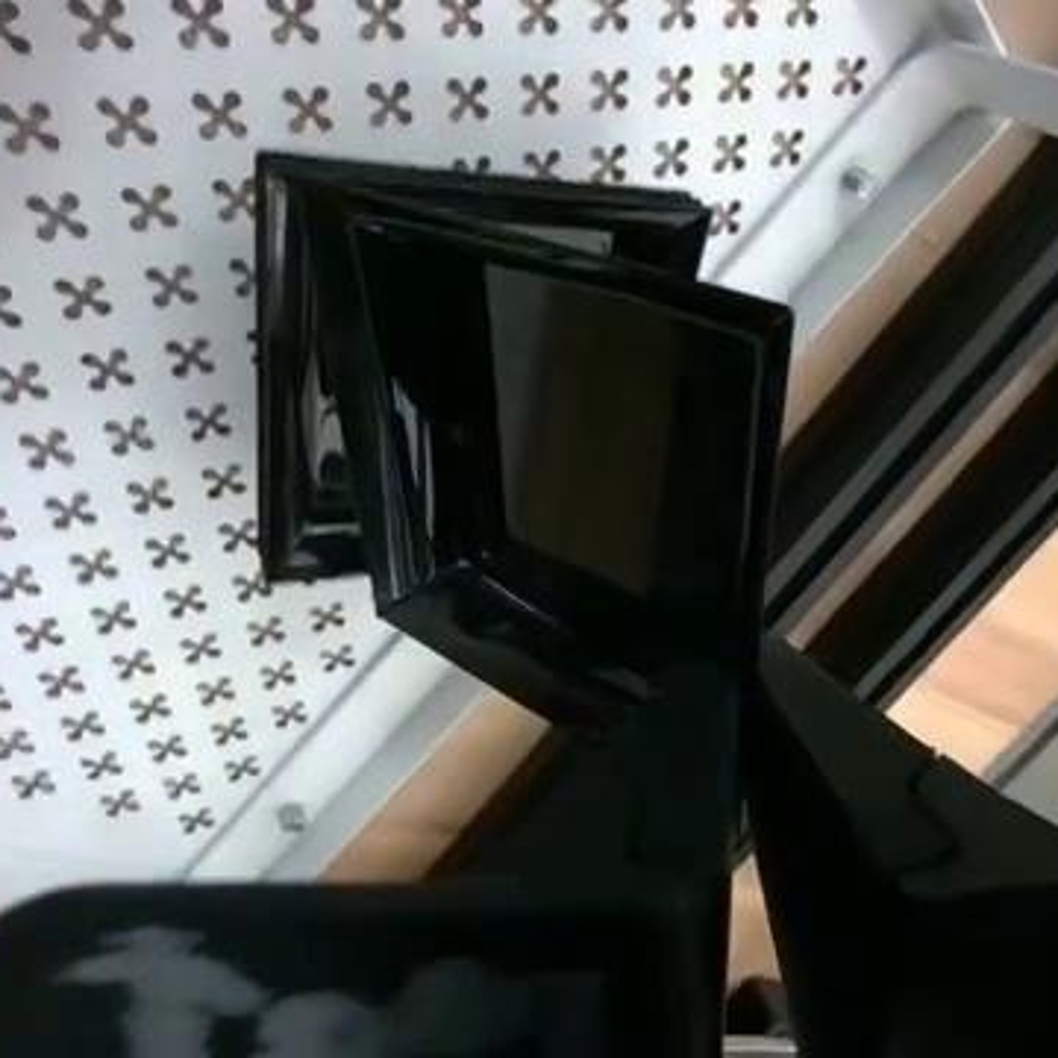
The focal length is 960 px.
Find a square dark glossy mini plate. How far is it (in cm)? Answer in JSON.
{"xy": [562, 380], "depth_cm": 11.2}
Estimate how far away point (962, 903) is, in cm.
5.0
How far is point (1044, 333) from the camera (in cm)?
19.8
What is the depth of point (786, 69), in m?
0.16
